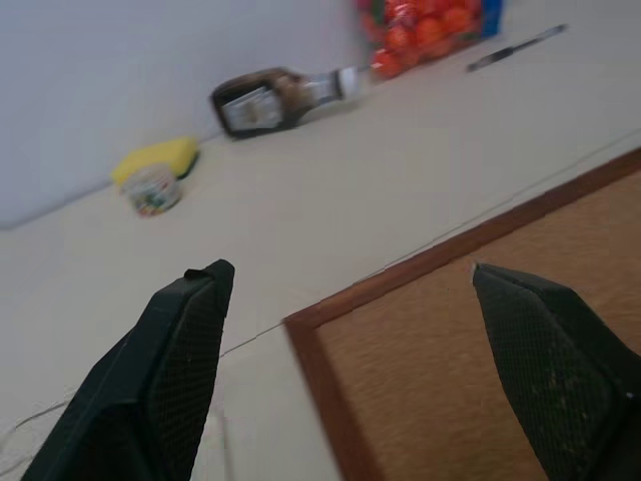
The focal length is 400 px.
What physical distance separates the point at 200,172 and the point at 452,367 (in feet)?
1.37

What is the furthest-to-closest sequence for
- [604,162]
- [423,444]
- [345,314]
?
1. [604,162]
2. [345,314]
3. [423,444]

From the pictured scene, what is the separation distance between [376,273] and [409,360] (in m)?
0.08

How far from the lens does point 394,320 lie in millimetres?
241

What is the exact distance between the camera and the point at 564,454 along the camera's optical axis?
6.8cm

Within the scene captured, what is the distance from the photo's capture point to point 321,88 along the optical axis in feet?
1.59

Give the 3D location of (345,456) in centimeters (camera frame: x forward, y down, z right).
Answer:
(18.8, 10.0, 1.2)

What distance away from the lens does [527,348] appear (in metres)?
0.08

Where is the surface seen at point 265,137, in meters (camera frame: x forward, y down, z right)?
(0.539, -0.149, -0.073)

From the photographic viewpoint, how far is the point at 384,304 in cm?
25.2

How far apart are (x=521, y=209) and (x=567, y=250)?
0.05m

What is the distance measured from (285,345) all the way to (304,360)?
0.03 meters

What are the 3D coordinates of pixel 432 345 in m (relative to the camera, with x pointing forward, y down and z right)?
(0.220, 0.055, 0.063)

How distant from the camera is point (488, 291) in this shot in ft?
0.32

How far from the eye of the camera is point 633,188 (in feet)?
0.85

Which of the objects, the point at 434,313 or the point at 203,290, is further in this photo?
the point at 434,313

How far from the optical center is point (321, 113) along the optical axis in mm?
542

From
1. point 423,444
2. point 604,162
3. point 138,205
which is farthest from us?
point 138,205

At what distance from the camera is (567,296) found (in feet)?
0.24

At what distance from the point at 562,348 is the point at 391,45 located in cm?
54.0

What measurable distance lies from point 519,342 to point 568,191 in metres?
0.24

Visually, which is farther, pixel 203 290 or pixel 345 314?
pixel 345 314

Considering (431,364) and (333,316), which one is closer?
(431,364)
